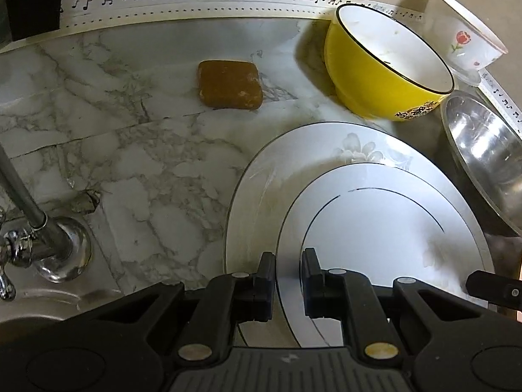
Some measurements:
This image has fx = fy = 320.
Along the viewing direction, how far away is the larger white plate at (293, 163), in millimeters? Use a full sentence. The larger white plate at (293, 163) sits 188 mm from the camera.
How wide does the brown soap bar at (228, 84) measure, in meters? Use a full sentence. Side to side, the width of the brown soap bar at (228, 84) is about 0.051 m.
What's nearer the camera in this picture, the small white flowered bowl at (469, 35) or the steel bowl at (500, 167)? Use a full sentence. When the small white flowered bowl at (469, 35) and the steel bowl at (500, 167) are compared by distance to the camera, the closer is the small white flowered bowl.
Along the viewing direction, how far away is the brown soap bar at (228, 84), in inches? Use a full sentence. Relative to the camera, the brown soap bar at (228, 84) sits at a depth of 9.4 in.
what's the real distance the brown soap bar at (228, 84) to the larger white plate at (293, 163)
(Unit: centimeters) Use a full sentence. The actual distance between the brown soap bar at (228, 84) and the larger white plate at (293, 163) is close to 9.6 cm.
